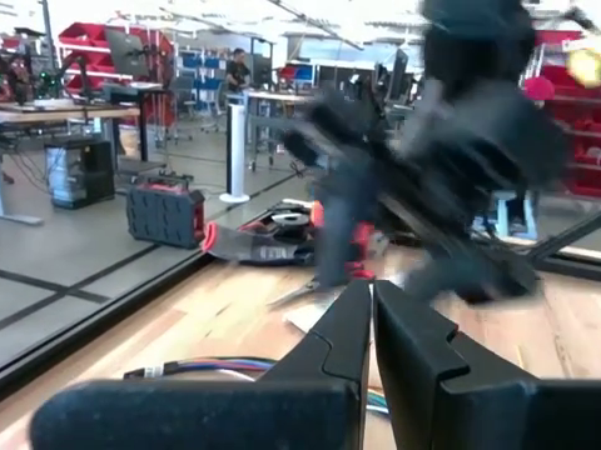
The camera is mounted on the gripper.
The point at (577, 329) or the point at (29, 205): which one is nearer the camera?
=> The point at (577, 329).
I'd like the distance from the camera to the point at (517, 123). No need to be exact. Spell it out.
=> Seven inches.
Which of the point at (353, 161) or the point at (74, 208) is the shorter distance from the camera?
=> The point at (353, 161).
